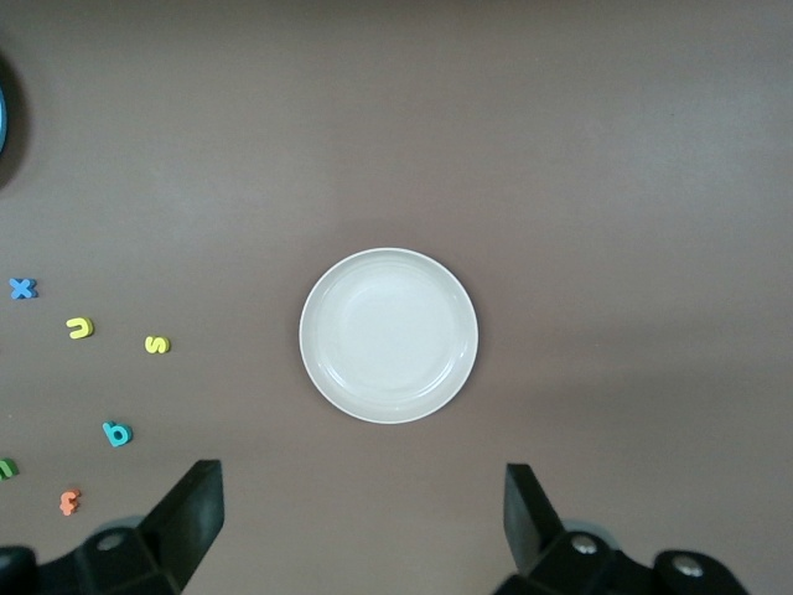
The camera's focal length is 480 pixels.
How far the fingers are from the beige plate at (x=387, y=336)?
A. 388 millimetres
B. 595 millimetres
A. 388 millimetres
